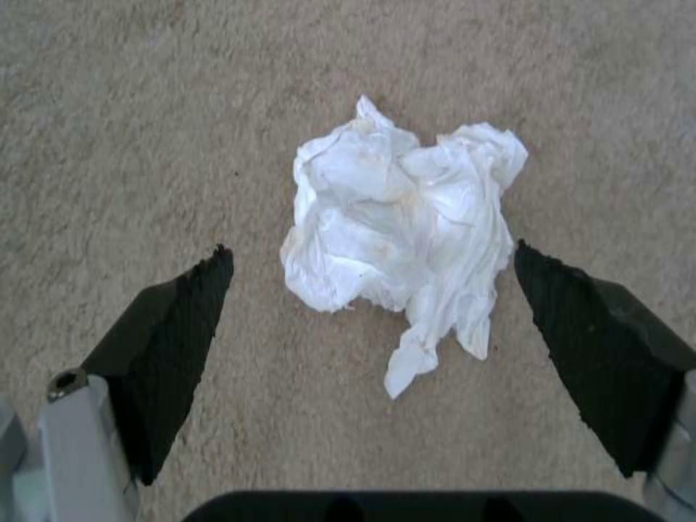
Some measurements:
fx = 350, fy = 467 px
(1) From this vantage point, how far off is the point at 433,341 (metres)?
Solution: 0.158 metres.
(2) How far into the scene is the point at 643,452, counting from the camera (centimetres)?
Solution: 7.6 centimetres.
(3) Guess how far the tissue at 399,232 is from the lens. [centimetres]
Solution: 15.8 centimetres.
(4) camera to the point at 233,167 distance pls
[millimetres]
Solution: 193 millimetres.
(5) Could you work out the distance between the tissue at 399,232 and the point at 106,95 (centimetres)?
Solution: 18.4 centimetres.
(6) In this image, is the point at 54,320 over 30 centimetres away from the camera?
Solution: No.
